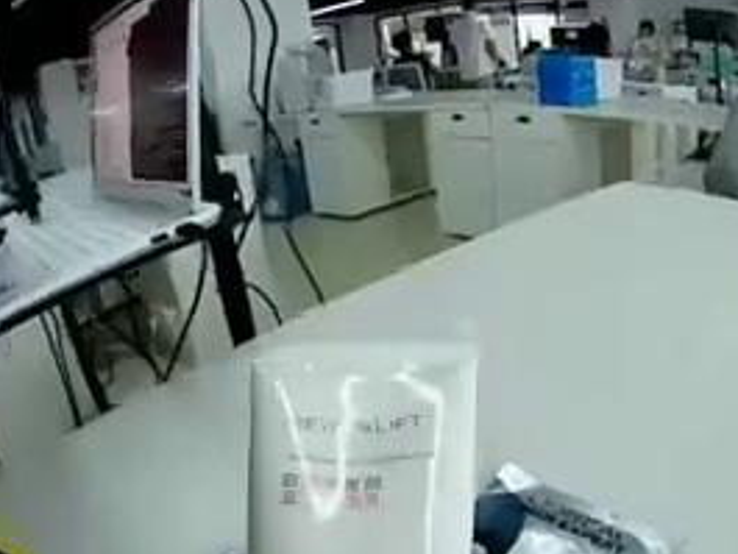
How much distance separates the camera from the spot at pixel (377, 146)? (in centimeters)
377.7

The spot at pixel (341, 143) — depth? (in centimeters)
362.1

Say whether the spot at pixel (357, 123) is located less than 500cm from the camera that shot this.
yes

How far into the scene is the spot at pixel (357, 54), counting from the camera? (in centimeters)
558.0

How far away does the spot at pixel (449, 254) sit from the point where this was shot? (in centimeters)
73.4

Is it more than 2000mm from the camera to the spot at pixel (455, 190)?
yes

